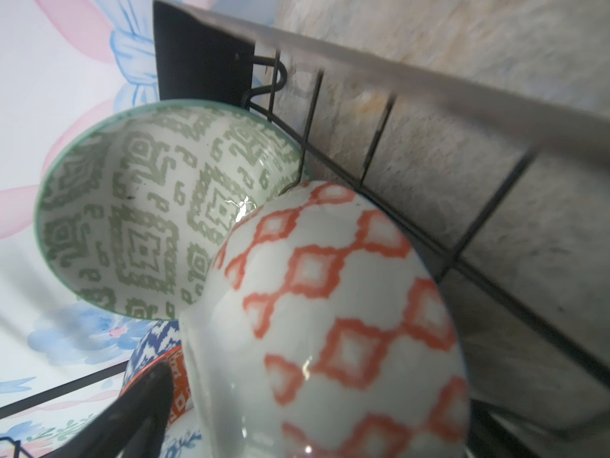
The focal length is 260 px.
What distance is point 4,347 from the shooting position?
0.248m

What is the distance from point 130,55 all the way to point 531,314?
0.221 metres

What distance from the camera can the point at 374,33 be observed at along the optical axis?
0.339 ft

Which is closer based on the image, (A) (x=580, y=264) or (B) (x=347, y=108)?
(A) (x=580, y=264)

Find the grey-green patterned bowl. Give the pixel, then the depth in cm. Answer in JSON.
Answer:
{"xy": [137, 206], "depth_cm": 12.6}

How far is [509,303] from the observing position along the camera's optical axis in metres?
0.078

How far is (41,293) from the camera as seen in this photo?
228 millimetres

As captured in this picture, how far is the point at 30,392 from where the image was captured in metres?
0.312

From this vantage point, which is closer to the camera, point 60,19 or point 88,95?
point 60,19

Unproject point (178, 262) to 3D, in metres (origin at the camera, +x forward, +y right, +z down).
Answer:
(0.143, -0.072, 0.018)

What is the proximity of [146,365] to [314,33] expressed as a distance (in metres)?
0.194

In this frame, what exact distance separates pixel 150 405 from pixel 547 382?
0.111m

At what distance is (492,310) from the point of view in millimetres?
82

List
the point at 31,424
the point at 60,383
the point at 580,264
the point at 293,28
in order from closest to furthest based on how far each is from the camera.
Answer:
the point at 580,264
the point at 293,28
the point at 60,383
the point at 31,424

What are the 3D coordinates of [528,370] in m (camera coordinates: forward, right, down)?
(0.077, 0.064, 0.038)

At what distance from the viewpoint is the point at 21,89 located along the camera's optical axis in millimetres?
136

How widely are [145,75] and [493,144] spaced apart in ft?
0.627

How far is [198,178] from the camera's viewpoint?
13.2cm

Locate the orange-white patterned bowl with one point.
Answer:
(343,317)
